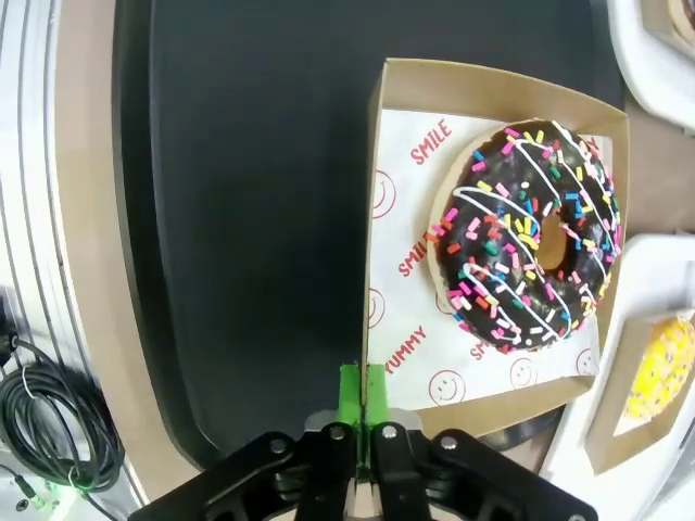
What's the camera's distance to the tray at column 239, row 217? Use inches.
Estimated at 6.7in.
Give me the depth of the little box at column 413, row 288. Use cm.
Around 16.8cm.
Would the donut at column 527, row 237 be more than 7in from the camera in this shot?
No.
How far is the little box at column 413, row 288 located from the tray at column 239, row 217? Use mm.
Roughly 82mm in a straight line.
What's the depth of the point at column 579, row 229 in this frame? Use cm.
Close to 14.6cm.
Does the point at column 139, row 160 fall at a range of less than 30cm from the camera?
Yes.
